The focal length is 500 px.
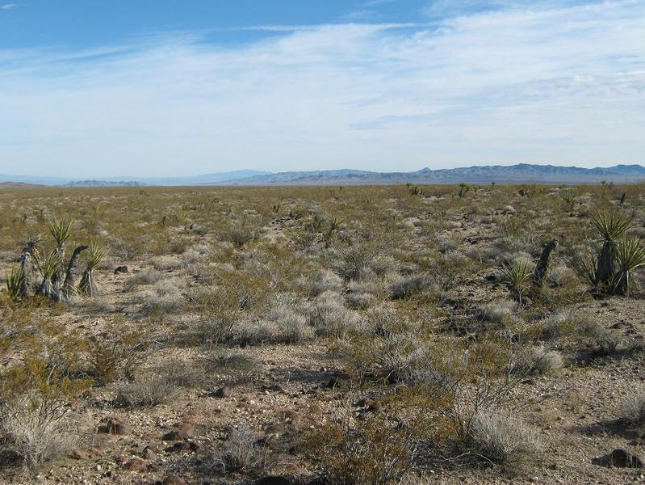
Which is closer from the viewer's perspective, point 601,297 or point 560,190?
point 601,297

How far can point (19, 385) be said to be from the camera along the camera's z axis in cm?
505

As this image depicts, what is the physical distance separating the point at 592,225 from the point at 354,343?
45.6 feet

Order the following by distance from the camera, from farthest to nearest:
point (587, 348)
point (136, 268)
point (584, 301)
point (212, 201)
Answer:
point (212, 201) → point (136, 268) → point (584, 301) → point (587, 348)

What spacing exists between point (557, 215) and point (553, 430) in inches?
806

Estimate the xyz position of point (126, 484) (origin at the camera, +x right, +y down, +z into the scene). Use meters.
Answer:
(-1.73, 2.14, 4.41)

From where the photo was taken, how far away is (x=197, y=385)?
6.67m

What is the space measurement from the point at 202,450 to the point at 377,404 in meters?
1.86

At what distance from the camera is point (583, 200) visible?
31672 mm

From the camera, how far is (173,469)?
15.4 feet

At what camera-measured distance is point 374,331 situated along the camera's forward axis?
8.07 metres

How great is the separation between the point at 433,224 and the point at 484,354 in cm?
1722

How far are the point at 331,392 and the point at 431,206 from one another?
2604 centimetres

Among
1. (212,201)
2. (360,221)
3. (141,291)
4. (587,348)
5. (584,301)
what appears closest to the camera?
(587,348)

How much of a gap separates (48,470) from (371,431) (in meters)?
2.94

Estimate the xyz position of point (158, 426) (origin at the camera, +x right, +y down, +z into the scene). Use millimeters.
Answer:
(-1827, 2047, 5555)

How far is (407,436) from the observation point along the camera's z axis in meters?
4.21

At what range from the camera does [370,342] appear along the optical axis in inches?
277

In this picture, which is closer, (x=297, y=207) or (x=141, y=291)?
(x=141, y=291)

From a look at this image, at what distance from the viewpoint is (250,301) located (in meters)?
9.69

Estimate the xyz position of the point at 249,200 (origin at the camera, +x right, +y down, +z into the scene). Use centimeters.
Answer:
(-632, -365, 4288)

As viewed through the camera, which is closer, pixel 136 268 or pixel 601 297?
pixel 601 297

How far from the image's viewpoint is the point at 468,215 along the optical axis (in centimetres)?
2659
